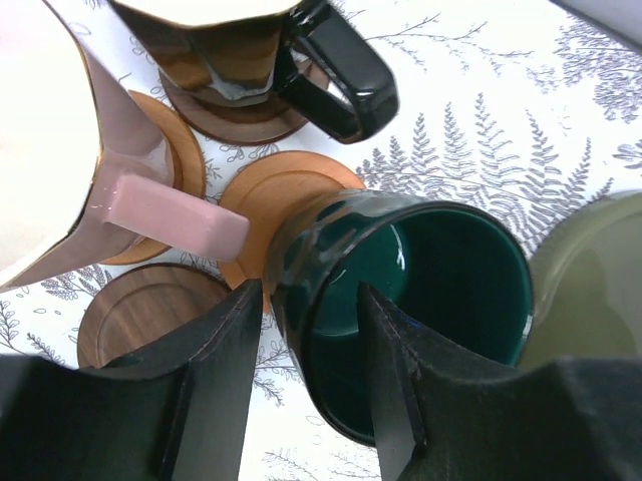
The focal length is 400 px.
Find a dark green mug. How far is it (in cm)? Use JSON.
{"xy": [444, 260], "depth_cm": 17.7}
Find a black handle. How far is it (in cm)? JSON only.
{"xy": [315, 27], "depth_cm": 10.8}
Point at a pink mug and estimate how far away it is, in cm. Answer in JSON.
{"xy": [87, 162], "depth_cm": 9.1}
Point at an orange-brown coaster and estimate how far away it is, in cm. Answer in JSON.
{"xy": [275, 184], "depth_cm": 20.7}
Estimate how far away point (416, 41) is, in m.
0.217
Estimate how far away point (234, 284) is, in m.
0.208
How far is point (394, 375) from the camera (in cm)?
8.3
